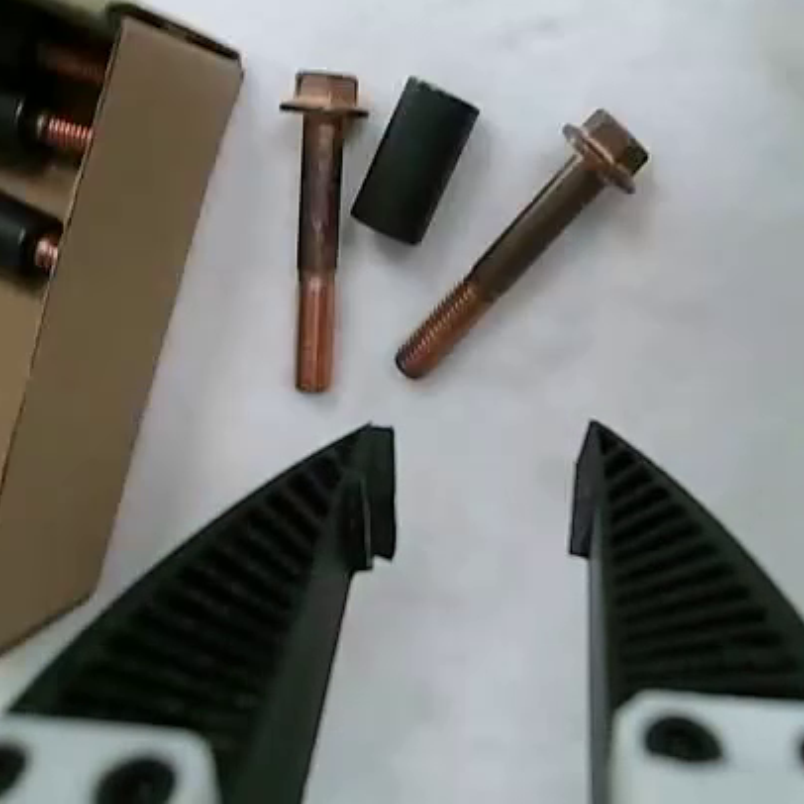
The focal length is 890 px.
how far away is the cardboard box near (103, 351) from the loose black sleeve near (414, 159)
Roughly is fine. Around 9 cm
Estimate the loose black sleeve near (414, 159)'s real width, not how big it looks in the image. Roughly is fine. Around 2 cm
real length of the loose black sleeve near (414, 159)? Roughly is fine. Around 4 cm
